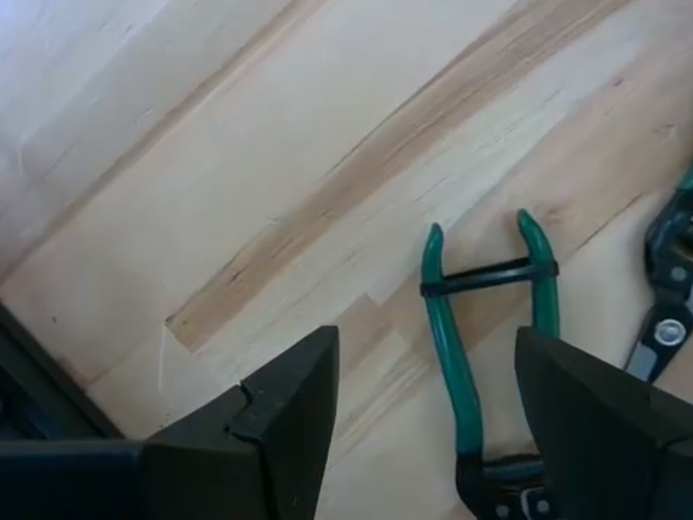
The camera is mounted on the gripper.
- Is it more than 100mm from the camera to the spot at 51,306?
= Yes.
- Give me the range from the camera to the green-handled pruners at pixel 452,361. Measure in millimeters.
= 167
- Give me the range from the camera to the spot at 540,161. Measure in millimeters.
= 167
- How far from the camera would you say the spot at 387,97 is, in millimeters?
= 173
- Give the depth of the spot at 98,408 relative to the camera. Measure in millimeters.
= 194
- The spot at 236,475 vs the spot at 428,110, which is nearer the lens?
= spot at 236,475
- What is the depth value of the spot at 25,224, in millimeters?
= 192
